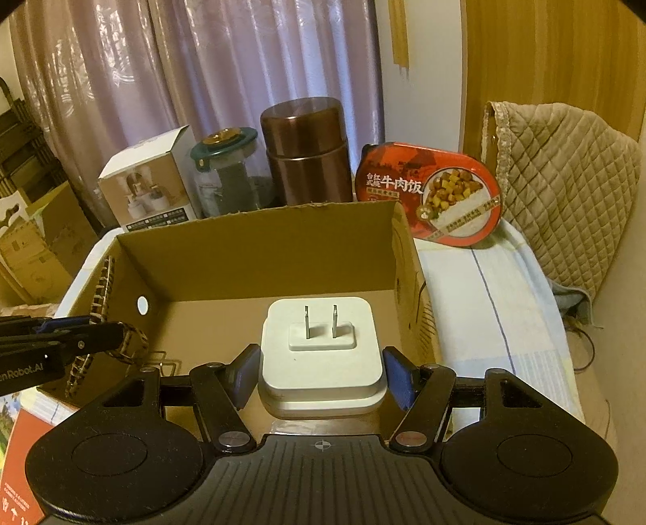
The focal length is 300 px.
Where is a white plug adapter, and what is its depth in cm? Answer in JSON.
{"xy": [321, 365], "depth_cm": 11.6}
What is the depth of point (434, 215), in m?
0.383
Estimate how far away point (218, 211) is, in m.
0.405
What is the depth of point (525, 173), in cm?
38.5
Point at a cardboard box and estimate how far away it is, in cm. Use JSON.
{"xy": [146, 185], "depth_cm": 35.5}
